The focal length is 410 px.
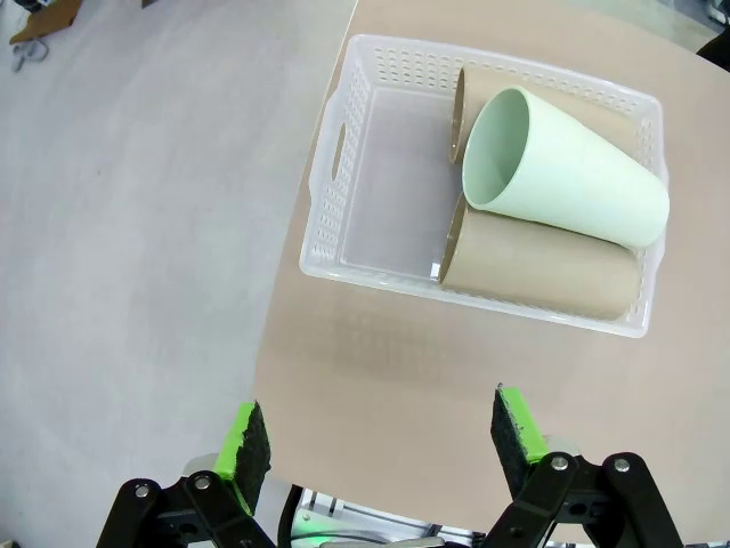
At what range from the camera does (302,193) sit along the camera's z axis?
39.6 centimetres

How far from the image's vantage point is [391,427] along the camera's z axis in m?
0.38

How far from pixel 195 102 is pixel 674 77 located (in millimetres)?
1466

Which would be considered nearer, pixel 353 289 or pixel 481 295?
pixel 481 295

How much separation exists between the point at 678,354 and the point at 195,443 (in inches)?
56.46

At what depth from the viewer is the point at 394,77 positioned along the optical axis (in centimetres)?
36.8

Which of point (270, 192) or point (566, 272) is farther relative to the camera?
point (270, 192)

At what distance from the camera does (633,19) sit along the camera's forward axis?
3.690 feet

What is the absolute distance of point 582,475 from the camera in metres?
0.09

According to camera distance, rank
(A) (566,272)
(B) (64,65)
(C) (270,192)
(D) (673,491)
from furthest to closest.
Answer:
1. (B) (64,65)
2. (C) (270,192)
3. (D) (673,491)
4. (A) (566,272)

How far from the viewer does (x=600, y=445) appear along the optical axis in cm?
34.7

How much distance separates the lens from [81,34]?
1478 mm

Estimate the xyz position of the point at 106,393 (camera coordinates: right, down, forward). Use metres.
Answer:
(-1.019, 0.449, 1.375)

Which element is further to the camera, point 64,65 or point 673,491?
point 64,65

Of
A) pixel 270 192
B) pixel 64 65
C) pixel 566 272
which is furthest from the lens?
pixel 64 65

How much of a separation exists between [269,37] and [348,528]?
4.938 ft

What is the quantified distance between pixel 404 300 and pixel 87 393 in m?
1.62

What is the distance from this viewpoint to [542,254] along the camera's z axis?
0.941 ft

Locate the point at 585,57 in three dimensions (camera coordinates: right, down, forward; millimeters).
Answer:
(238, -238, 353)

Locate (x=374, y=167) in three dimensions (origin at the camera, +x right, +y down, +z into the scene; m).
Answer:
(0.010, -0.107, 0.384)

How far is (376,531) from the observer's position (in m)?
0.50

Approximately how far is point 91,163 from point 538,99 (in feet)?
5.75

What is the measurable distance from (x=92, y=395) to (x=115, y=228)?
2.244 feet
